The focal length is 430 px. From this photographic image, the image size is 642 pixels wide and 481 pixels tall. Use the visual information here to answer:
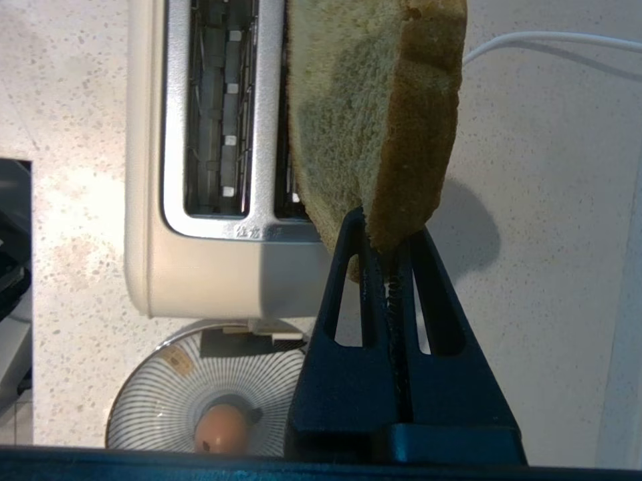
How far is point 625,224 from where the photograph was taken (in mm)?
452

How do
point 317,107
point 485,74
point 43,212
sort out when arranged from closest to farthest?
point 317,107 → point 43,212 → point 485,74

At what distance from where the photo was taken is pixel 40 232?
33.8cm

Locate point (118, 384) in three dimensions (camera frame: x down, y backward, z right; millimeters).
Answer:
(117, -355, -163)

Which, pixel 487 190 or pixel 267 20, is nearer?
pixel 267 20

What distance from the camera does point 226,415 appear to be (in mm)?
325

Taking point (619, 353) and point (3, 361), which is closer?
point (619, 353)

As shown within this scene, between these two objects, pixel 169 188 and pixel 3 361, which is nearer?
pixel 169 188

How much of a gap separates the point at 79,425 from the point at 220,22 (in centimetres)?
33.3

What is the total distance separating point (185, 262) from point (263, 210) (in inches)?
1.55

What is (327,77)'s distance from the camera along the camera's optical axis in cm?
14.0

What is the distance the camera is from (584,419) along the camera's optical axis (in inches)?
18.60

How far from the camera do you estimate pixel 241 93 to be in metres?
0.182

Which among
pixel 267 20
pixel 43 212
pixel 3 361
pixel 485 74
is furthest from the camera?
pixel 3 361

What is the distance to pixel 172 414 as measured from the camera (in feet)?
1.063

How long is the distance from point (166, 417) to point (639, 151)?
1.715 ft

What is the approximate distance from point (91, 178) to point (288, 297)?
9.06 inches

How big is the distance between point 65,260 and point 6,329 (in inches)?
28.51

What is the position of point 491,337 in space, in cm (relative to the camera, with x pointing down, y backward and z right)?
(10.1, -44.1, 17.8)

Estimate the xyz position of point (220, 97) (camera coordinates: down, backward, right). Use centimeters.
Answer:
(-5.9, -18.1, -4.2)

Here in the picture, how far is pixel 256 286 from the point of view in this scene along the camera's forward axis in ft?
0.627

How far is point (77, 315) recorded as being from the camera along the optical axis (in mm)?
350

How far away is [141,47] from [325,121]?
89 millimetres
